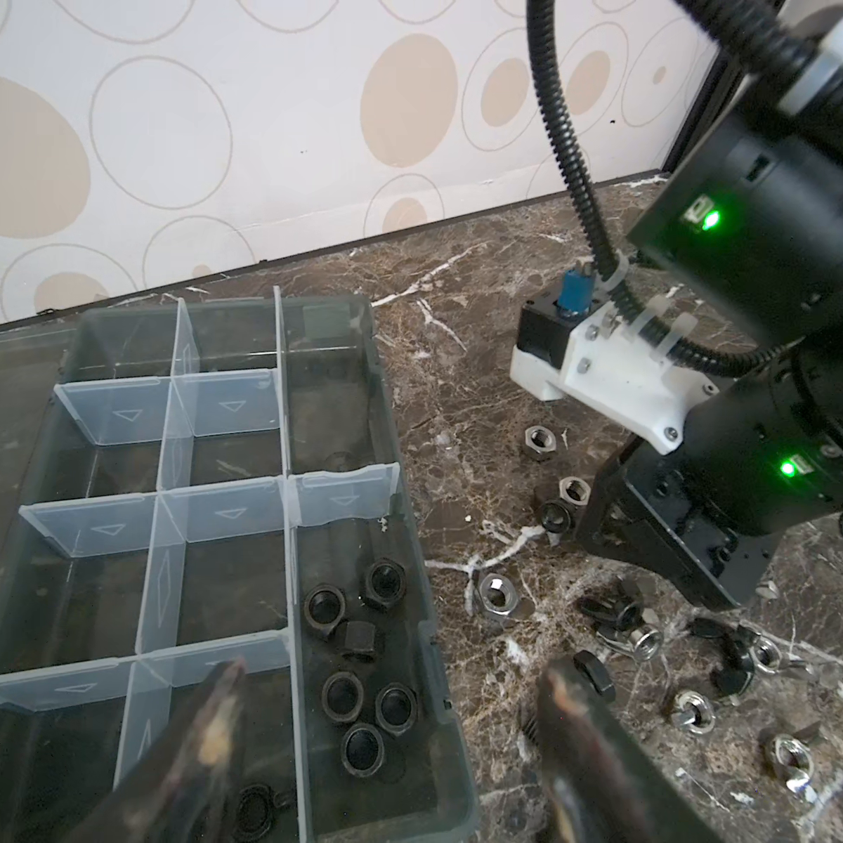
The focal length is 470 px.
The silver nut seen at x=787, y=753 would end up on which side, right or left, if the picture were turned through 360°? right
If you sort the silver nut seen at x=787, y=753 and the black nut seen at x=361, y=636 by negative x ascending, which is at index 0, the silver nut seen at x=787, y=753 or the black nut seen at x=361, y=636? the silver nut
